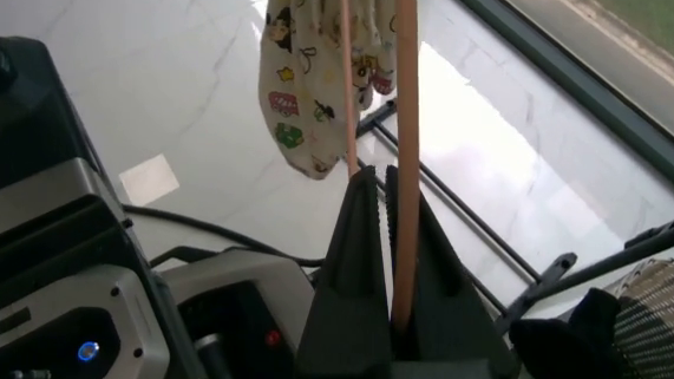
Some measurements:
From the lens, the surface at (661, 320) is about 2.3 ft away.
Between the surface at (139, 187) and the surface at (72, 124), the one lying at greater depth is the surface at (139, 187).
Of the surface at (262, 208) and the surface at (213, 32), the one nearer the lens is the surface at (262, 208).
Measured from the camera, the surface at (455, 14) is 4.9 ft away.
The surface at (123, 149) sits 4.2 ft from the camera.
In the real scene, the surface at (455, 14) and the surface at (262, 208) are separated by 3.5 ft, point to point.
